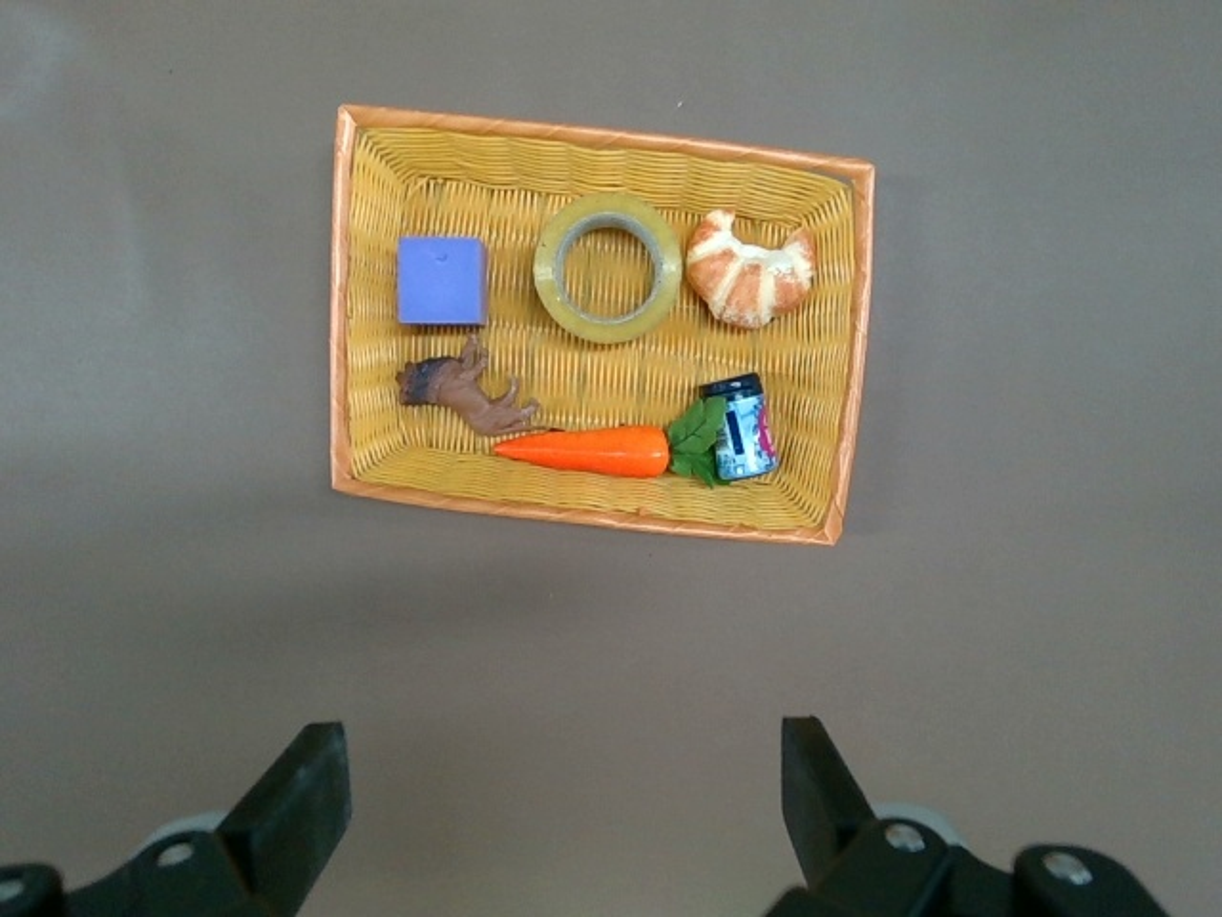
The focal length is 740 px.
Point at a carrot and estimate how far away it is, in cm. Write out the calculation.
Location: (617, 449)
Edge pixels: (495, 451), (669, 451)
Apparent span = 669 - 495 = 174 px
Physical span: about 14.1 cm
Depth = focal length * physical span / apparent span = 740 * 14.1 / 174 = 60.0 cm
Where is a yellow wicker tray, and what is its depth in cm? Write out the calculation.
Location: (417, 172)
Edge pixels: (331, 301), (863, 353)
Apparent span = sqrt((863 - 331)^2 + (353 - 301)^2) = 535 px
Physical span: about 39.3 cm
Depth = focal length * physical span / apparent span = 740 * 39.3 / 535 = 54.4 cm
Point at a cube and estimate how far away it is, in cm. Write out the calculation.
Location: (443, 268)
Edge pixels: (398, 280), (485, 280)
Apparent span = 485 - 398 = 87 px
Physical span: about 6.3 cm
Depth = focal length * physical span / apparent span = 740 * 6.3 / 87 = 53.6 cm
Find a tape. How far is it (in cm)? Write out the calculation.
Location: (600, 211)
Edge pixels: (556, 215), (661, 320)
Apparent span = sqrt((661 - 556)^2 + (320 - 215)^2) = 148 px
Physical span: about 11.1 cm
Depth = focal length * physical span / apparent span = 740 * 11.1 / 148 = 55.5 cm
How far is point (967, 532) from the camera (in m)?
0.62
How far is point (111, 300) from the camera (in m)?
0.61
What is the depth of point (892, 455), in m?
0.62
